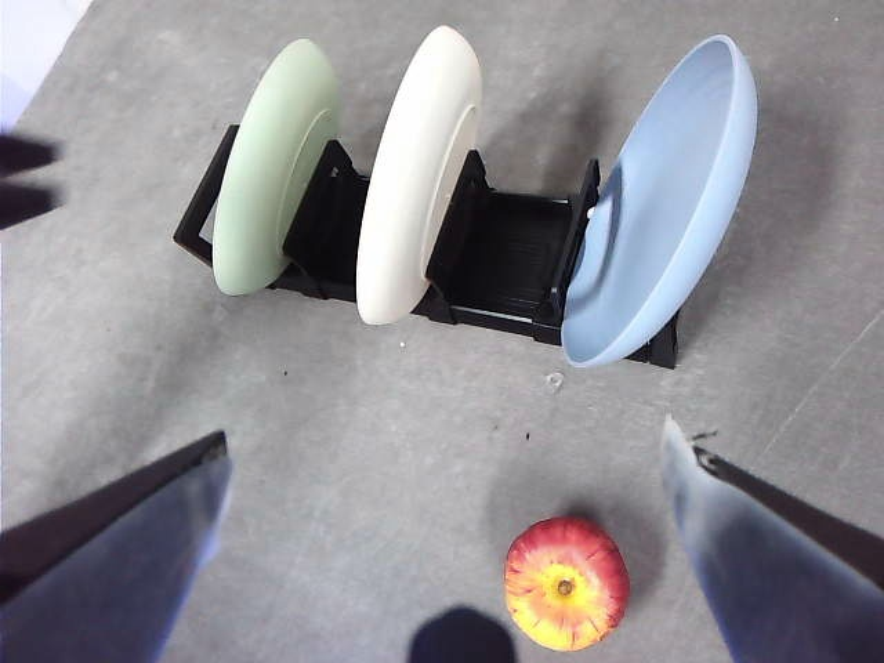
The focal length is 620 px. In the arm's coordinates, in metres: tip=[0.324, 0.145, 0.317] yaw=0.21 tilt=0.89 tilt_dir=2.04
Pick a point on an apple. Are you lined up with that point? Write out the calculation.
Apple: at (567, 579)
Spot straight below the gripper: (581, 576)
Error right in the picture ≈ -0.008 m
Error up in the picture ≈ -0.001 m
Picture right, in the arm's axes = (cos(yaw), sin(yaw)) = (cos(0.21), sin(0.21)) = (0.978, 0.208)
Picture up, in the arm's axes = (-sin(yaw), cos(yaw)) = (-0.208, 0.978)
Move = error right × picture right + error up × picture up = -0.008 × (0.978, 0.208) + (-0.001) × (-0.208, 0.978) = (-0.008, -0.003) m
New position = tip + move = (0.324, 0.145) + (-0.008, -0.003) = (0.316, 0.142) m
Distance to move = √((-0.008)² + (-0.003)²) = 0.009 m
Lined up (within 0.02 m)? 0.009 < 0.02, so yes
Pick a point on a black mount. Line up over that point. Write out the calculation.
Black mount: at (504, 254)
Spot straight below the gripper: (581, 576)
Error right in the picture ≈ -0.043 m
Error up in the picture ≈ 0.241 m
Picture right, in the arm's axes = (cos(yaw), sin(yaw)) = (cos(0.21), sin(0.21)) = (0.978, 0.208)
Picture up, in the arm's axes = (-sin(yaw), cos(yaw)) = (-0.208, 0.978)
Move = error right × picture right + error up × picture up = -0.043 × (0.978, 0.208) + 0.241 × (-0.208, 0.978) = (-0.092, 0.227) m
New position = tip + move = (0.324, 0.145) + (-0.092, 0.227) = (0.232, 0.372) m
Distance to move = √((-0.092)² + 0.227²) = 0.245 m
Lined up before moving (within 0.02 m)? 0.245 ≥ 0.02, so no
